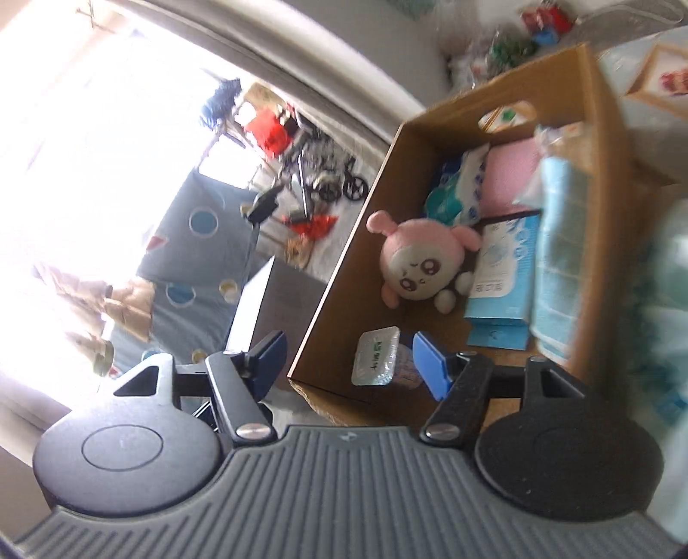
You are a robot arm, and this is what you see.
(1) What's the camera's distance to the spot at <167, 89>? Tell me briefly.
Solution: About 2.16 m.
(2) Which is further off, the spot at <341, 500> or the spot at <170, 196>? Answer in a sentence.
Solution: The more distant is the spot at <170, 196>.
(3) how far away is the spot at <256, 287> from the camera in this shot
Tell me briefly.
Solution: Somewhere near 1.49 m.
(4) Determine the additional camera distance of the spot at <170, 197> over the spot at <386, 515>. Answer in a sentence.
Solution: That's about 2.25 m.
(5) Tell me how far into the scene the spot at <207, 207> sits, measured from the camera. Tell me briefly.
Solution: Approximately 2.28 m.
(6) what's the real distance the spot at <170, 197> to the spot at <386, 515>
Tell me briefly.
Solution: Around 2.72 m, point to point.
(7) Not the pixel distance, the real one: how far is the spot at <256, 287> from the spot at <207, 207>? Tell me briefly.
Solution: roughly 1.15 m
